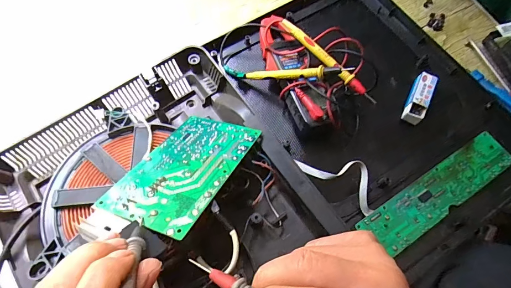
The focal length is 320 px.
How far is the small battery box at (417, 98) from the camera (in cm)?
39.6
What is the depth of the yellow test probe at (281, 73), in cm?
37.7
